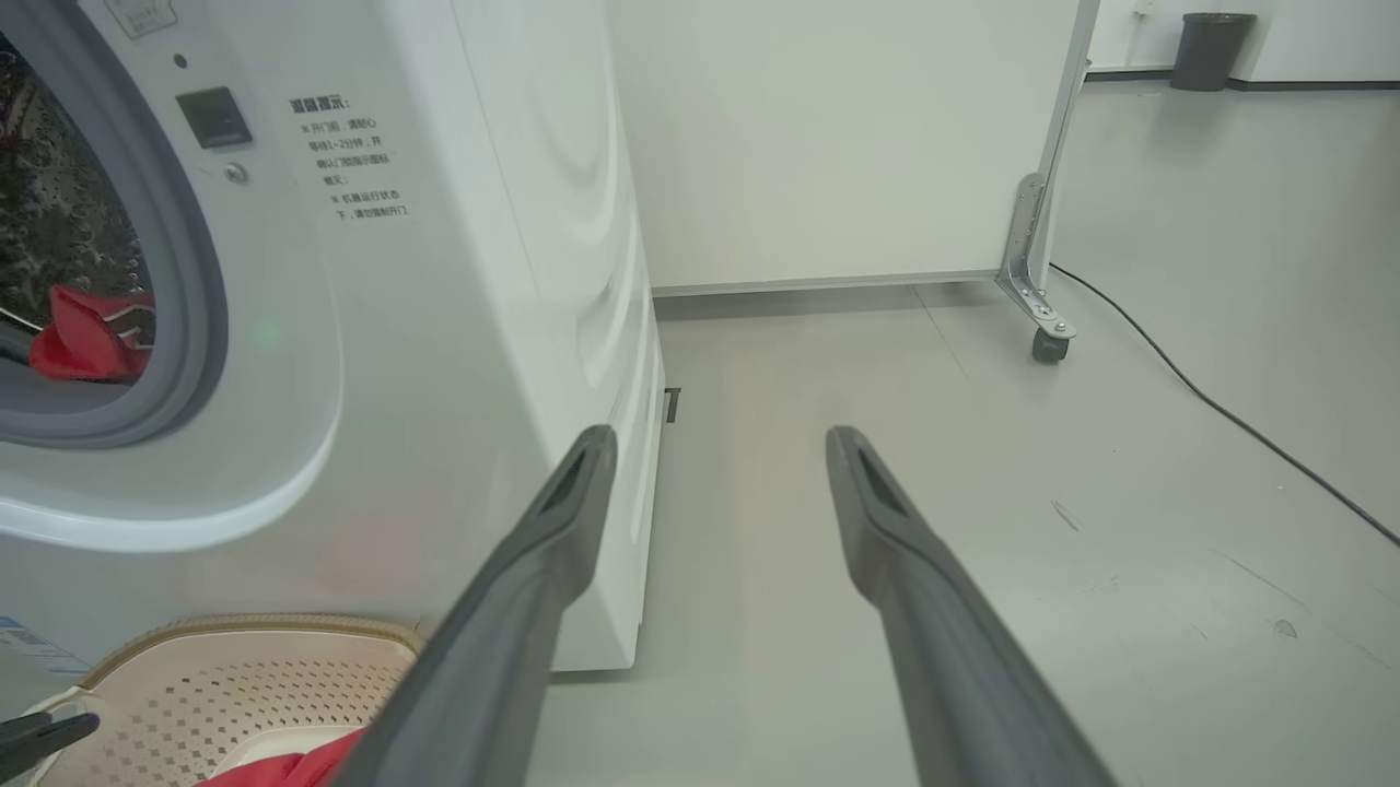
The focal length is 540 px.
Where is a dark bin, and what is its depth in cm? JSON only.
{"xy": [1212, 34], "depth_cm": 194.8}
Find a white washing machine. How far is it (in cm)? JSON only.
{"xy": [357, 151], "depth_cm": 18.7}
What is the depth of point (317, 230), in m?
0.203
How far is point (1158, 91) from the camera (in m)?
2.021
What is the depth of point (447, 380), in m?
0.249
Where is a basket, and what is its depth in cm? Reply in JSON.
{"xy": [235, 690], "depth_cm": 39.2}
